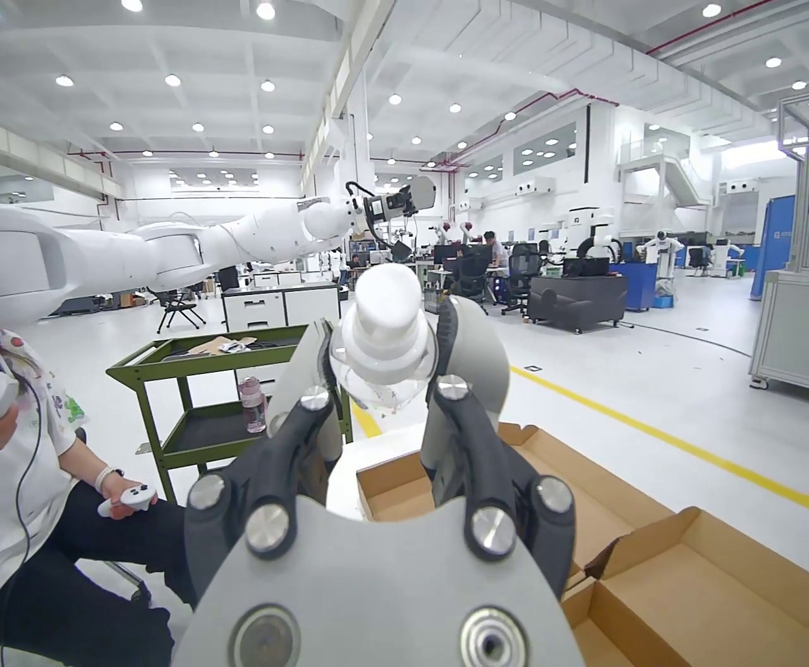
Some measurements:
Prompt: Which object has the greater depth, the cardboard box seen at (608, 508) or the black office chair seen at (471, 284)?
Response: black office chair

